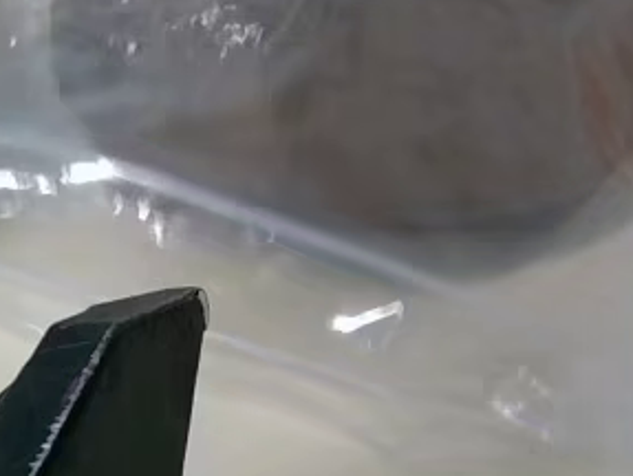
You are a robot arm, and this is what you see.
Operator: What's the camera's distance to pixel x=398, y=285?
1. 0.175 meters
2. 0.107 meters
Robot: 1
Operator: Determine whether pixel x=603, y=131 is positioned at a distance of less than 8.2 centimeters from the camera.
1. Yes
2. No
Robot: 2
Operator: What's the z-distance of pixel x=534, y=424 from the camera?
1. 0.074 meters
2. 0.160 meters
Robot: 2
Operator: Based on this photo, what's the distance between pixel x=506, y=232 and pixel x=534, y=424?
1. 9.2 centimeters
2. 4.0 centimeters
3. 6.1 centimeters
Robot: 2
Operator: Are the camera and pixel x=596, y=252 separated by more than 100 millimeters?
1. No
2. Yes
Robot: 2
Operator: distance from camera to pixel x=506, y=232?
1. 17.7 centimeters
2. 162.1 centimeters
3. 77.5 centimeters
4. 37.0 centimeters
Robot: 1
